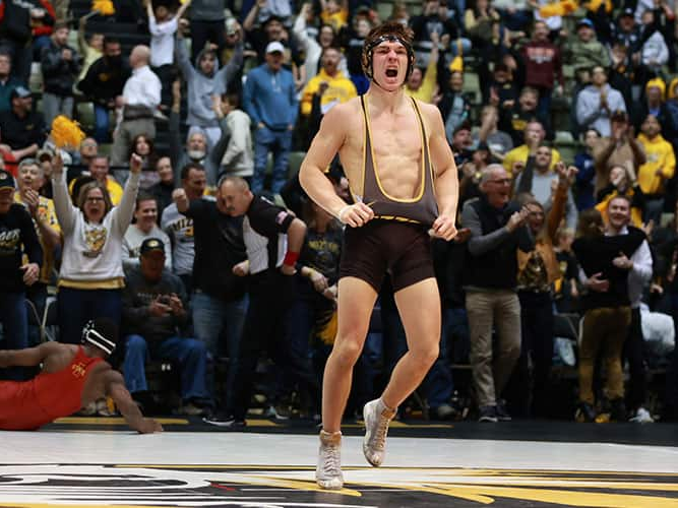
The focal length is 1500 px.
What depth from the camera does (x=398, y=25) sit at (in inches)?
263

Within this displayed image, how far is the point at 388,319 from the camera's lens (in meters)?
11.9

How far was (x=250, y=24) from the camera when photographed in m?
17.7

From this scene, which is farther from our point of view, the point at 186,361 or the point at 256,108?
the point at 256,108

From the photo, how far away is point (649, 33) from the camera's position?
66.2ft

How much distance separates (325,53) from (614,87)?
4.40 meters

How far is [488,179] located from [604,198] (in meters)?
3.12

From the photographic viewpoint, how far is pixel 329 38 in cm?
1709

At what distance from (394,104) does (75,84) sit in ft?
33.9

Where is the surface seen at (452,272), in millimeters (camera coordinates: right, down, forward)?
(928, 153, 12210)

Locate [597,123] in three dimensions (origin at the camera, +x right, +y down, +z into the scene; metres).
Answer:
(3.17, -1.60, 18.36)

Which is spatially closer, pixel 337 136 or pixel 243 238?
pixel 337 136

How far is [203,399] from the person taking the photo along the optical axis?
38.3ft

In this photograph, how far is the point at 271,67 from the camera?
16.1m

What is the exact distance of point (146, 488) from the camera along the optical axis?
5.81m

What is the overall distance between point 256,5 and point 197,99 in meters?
2.24

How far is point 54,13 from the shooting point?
1747cm

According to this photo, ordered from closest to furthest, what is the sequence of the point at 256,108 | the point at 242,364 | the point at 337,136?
1. the point at 337,136
2. the point at 242,364
3. the point at 256,108

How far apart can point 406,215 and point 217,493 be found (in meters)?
1.52

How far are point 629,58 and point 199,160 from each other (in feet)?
23.7

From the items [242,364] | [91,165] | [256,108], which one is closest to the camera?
[242,364]

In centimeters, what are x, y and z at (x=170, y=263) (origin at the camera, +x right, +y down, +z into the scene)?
(-143, 8, 1270)

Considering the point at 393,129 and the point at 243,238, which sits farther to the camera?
the point at 243,238
